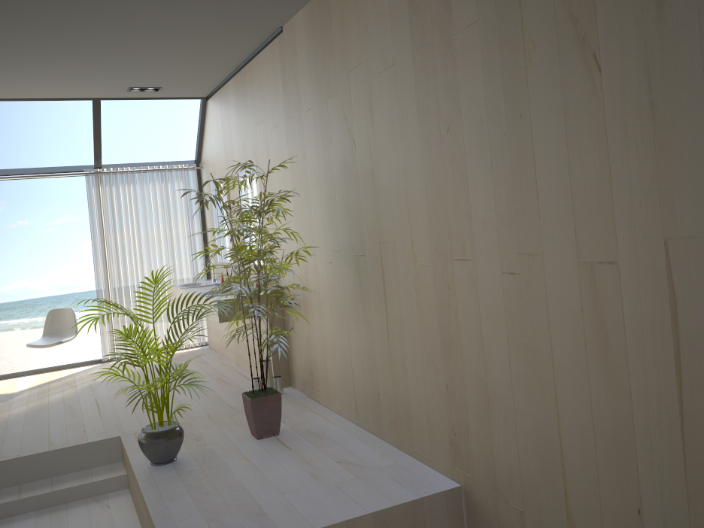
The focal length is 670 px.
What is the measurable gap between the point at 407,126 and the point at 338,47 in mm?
944

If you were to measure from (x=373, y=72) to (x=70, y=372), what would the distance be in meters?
5.03

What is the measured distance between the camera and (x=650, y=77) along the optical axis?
1.97 meters

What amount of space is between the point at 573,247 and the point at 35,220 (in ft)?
53.7

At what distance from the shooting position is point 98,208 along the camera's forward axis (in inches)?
283

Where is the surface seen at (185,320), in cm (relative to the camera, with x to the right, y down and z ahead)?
(-188, 63, 758)

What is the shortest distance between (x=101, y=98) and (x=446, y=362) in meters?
4.98

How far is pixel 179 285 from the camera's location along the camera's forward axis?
698 centimetres

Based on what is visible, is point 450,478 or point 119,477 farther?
point 119,477

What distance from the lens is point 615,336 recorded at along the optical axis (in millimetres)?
2239

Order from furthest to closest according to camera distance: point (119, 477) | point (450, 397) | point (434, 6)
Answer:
point (119, 477)
point (450, 397)
point (434, 6)

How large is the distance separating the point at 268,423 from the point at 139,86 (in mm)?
3697

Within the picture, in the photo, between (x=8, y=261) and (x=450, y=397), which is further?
(x=8, y=261)

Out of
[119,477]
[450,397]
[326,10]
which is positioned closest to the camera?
[450,397]

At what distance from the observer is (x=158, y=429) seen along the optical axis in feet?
12.8

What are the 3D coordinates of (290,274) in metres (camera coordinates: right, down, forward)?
(-0.48, 0.08, 5.19)

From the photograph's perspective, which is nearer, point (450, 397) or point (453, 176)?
point (453, 176)

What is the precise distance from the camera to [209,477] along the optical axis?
3.67 meters

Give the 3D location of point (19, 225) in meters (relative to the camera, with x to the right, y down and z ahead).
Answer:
(-8.07, -0.94, 16.15)

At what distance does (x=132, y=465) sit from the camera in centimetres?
396

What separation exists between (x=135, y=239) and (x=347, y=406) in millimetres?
3904

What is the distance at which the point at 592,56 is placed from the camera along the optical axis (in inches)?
85.3

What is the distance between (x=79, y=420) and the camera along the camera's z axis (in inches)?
199
